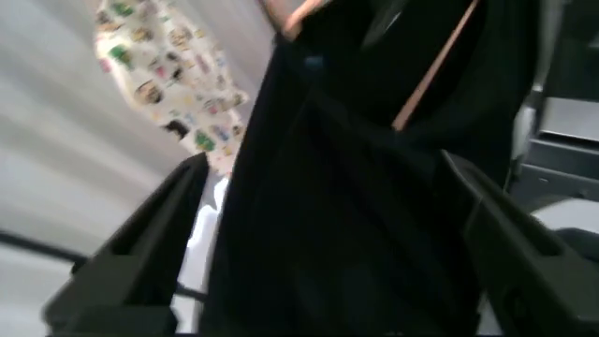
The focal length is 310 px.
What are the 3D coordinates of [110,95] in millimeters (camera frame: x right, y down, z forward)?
(-651, -259, 1050)

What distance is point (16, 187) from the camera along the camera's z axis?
93.2 cm

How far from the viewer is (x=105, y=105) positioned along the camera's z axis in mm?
1047

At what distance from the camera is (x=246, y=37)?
1.41 m

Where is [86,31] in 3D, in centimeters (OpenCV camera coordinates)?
(-66.4, -43.7, 94.3)

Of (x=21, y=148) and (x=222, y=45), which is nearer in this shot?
(x=21, y=148)

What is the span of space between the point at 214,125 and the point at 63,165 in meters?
0.70

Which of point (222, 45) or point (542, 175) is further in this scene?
point (222, 45)

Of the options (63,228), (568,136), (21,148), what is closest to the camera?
(568,136)

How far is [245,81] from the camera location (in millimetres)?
1469

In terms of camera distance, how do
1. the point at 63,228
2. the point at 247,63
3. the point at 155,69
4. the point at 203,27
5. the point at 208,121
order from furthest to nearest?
1. the point at 247,63
2. the point at 203,27
3. the point at 63,228
4. the point at 208,121
5. the point at 155,69

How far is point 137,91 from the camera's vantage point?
47.3 cm

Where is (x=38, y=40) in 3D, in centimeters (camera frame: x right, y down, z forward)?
(-75.0, -37.5, 86.9)

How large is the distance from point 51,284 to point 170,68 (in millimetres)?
1014

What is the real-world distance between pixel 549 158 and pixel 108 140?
4.031ft

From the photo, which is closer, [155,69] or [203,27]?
[155,69]

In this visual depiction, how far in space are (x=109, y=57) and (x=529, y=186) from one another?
604mm

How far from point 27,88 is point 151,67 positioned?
0.65 metres

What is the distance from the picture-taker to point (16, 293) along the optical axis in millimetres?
1015

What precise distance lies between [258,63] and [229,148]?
981 mm

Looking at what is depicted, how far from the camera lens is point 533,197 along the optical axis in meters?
0.35

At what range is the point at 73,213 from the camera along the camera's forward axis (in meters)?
1.08

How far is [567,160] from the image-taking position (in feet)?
1.16
